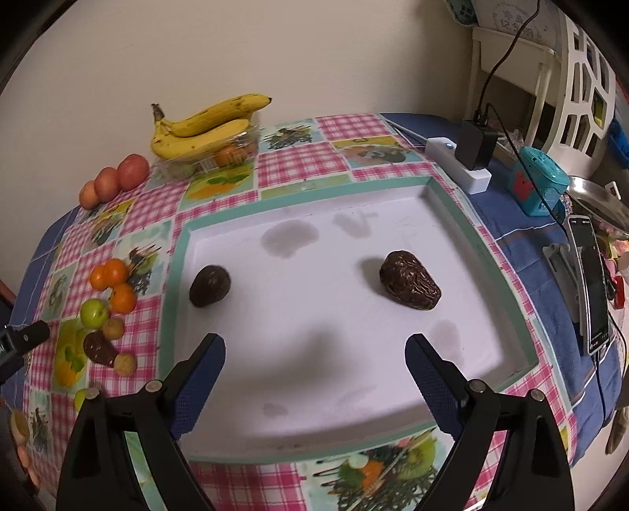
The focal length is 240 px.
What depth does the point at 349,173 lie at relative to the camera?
0.291 m

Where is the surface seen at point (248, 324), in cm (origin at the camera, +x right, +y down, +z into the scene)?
(-5.5, 4.6, 19.5)

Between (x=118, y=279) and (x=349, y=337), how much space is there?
272 mm

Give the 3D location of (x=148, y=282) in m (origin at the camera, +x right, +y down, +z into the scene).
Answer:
(-0.195, 0.015, 0.237)

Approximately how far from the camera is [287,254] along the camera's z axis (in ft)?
0.762

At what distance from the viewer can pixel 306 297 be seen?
8.05 inches

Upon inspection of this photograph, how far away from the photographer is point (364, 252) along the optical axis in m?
0.225

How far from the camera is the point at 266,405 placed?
0.156 meters

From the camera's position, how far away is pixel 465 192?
0.877ft

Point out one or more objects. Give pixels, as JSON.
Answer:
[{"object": "teal box", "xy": [552, 188]}, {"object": "phone", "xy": [593, 283]}]

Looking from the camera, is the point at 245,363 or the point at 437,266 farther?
the point at 437,266

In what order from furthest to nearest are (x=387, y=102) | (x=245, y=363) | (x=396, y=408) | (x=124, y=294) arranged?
(x=387, y=102), (x=124, y=294), (x=245, y=363), (x=396, y=408)

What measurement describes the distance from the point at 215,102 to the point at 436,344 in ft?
1.760

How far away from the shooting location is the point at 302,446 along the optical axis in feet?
0.453

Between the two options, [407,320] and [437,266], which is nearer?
[407,320]

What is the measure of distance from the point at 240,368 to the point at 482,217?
0.312 metres

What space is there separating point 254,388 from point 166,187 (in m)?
0.370

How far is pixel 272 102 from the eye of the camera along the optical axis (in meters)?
0.397
